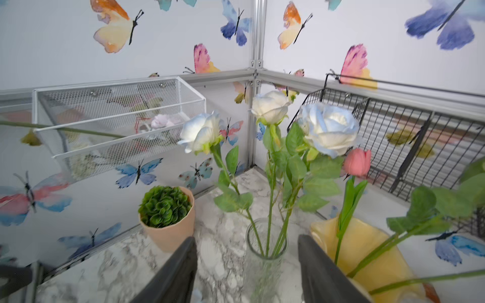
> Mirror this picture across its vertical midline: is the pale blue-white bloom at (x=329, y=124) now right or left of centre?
left
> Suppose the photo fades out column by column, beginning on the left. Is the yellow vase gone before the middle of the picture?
no
